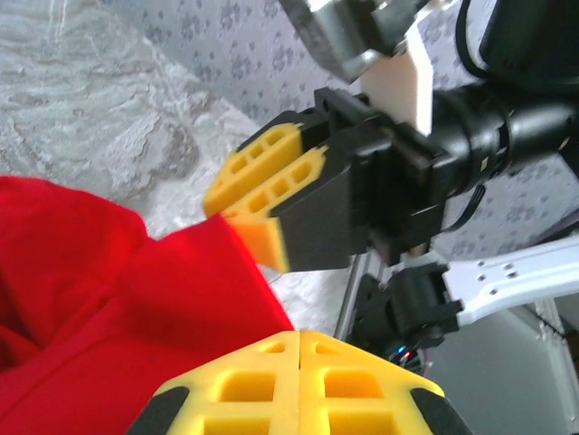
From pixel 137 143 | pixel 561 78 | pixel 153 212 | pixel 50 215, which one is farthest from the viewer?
pixel 137 143

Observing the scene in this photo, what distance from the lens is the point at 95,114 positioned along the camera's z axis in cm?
46.1

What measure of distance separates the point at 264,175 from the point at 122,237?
0.247m

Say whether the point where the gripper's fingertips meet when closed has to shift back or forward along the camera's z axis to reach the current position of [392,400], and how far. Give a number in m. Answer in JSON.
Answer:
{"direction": "back", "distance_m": 0.033}

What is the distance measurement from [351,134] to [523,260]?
327mm

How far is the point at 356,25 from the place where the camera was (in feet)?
0.420

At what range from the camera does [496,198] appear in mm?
650

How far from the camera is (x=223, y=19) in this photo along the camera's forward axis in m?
0.623

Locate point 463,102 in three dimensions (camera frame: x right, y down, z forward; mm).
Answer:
(86, -58, 178)

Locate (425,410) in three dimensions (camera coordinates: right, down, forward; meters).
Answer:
(0.021, 0.031, 0.057)

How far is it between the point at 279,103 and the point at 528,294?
20.27 inches

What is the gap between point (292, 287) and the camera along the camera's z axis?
0.479m

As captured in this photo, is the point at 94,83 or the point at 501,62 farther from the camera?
the point at 94,83

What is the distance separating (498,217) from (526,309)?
301mm

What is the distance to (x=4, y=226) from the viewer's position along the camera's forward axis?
287 millimetres

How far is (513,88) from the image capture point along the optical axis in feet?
0.557

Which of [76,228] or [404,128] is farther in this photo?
[76,228]

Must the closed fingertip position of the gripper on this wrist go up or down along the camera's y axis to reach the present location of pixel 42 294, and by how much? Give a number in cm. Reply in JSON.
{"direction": "down", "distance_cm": 2.5}

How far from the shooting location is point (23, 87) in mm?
425

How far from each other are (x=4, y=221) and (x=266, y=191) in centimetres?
26.2

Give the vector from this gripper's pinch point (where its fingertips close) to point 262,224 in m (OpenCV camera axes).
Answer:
(-0.014, -0.032, 0.052)

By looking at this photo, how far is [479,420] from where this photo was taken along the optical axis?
530 mm

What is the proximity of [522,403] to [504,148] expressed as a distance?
631 mm

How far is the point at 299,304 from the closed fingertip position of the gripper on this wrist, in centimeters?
38.6

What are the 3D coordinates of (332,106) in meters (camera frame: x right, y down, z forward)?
(0.020, -0.056, 0.180)

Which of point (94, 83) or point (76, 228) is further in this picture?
point (94, 83)

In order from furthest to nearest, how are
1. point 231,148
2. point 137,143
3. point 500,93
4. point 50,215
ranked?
point 231,148, point 137,143, point 50,215, point 500,93
